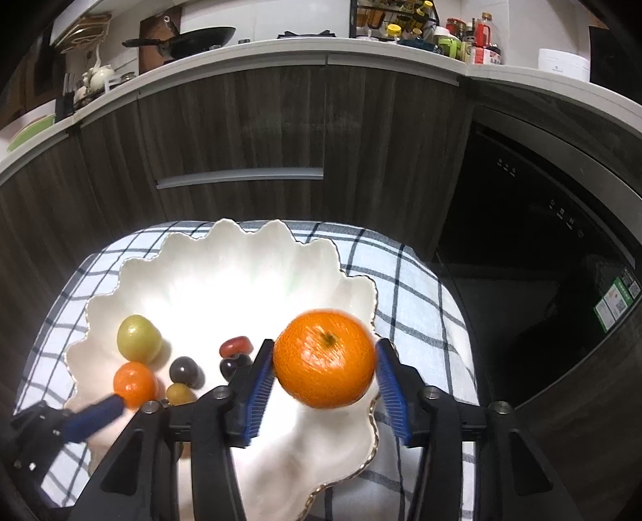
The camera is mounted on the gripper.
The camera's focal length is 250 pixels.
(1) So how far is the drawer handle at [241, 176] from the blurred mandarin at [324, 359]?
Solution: The distance is about 726 mm.
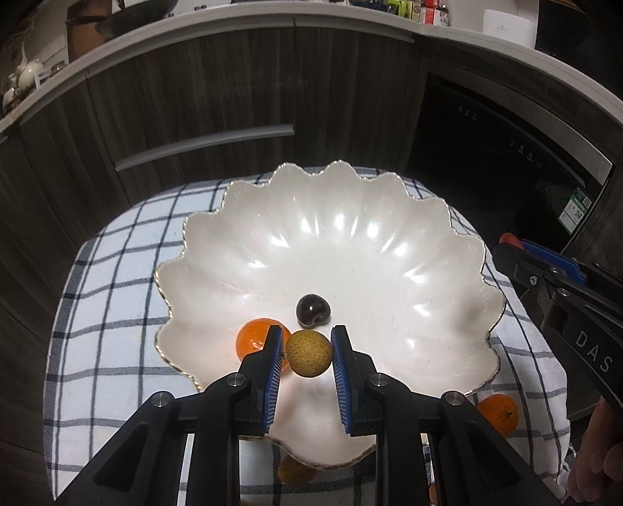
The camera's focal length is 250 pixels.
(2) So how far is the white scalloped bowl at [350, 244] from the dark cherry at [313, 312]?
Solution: The distance is about 106 mm.
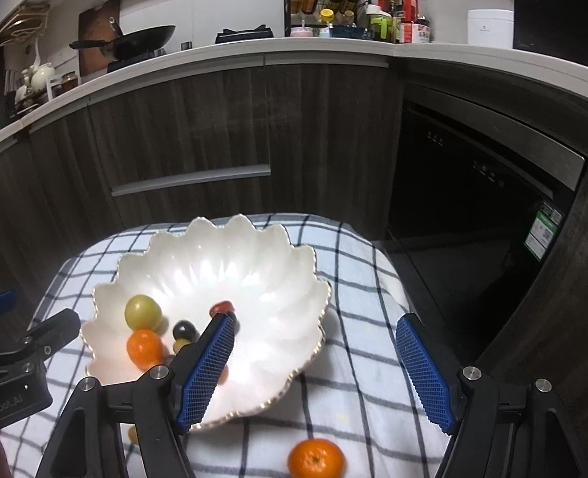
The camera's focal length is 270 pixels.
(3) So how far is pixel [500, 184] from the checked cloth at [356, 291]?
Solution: The distance is about 318 mm.
